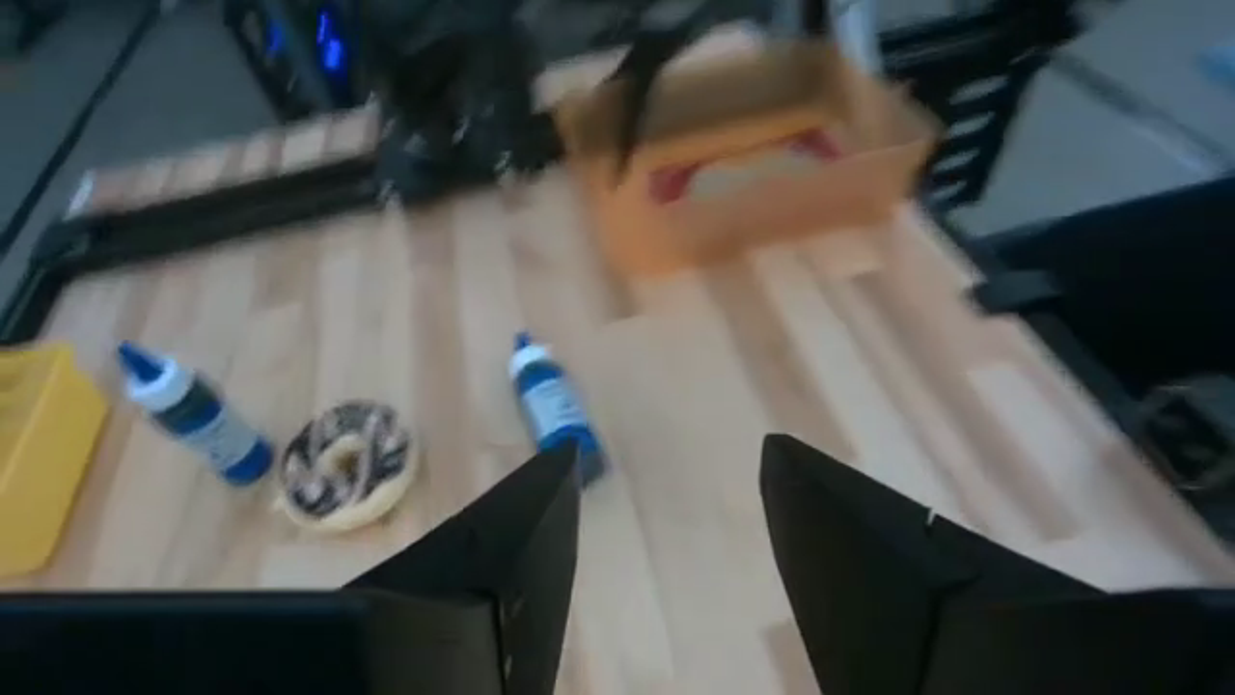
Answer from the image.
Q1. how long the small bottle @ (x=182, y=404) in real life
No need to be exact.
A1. Approximately 11 cm.

